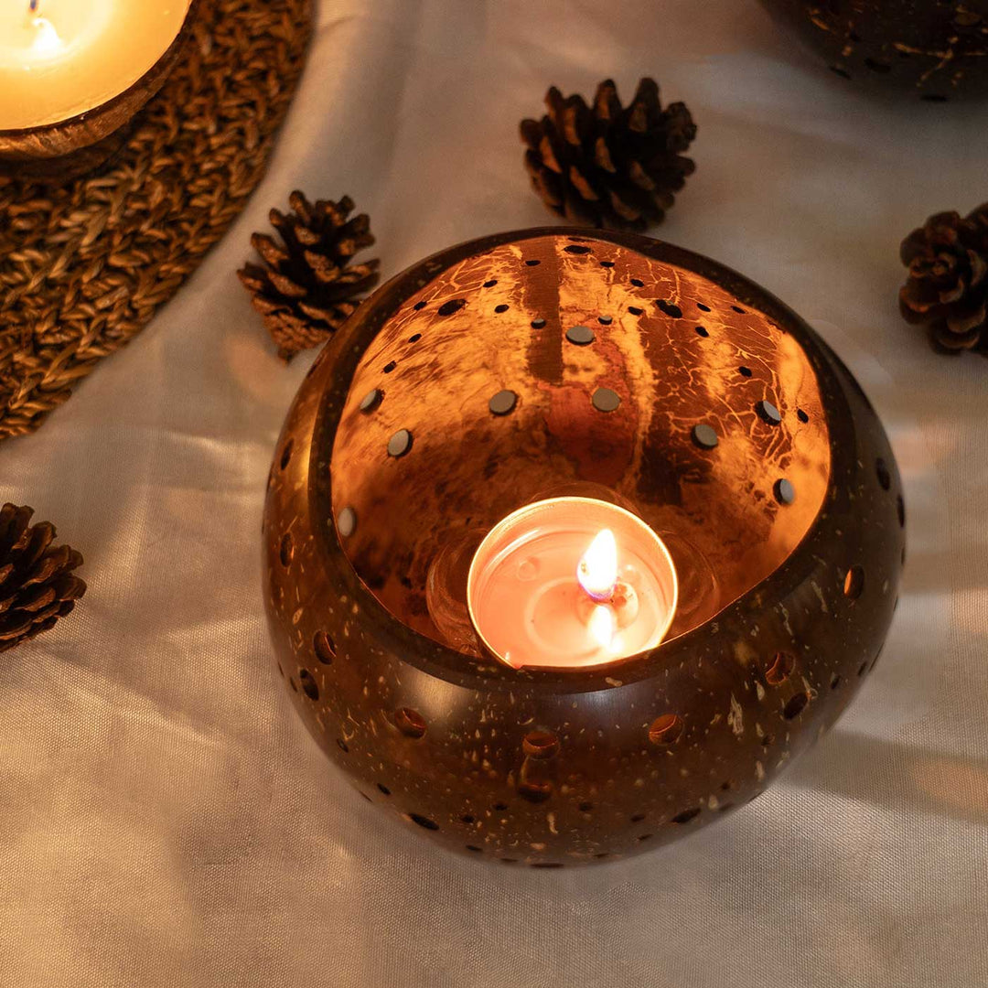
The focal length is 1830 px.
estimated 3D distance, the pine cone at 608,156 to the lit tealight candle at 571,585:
4in
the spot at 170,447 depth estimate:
15in
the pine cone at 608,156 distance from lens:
15in
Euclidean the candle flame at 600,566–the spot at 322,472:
3in
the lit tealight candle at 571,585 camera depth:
14in
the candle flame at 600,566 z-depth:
13in
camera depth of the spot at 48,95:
16in
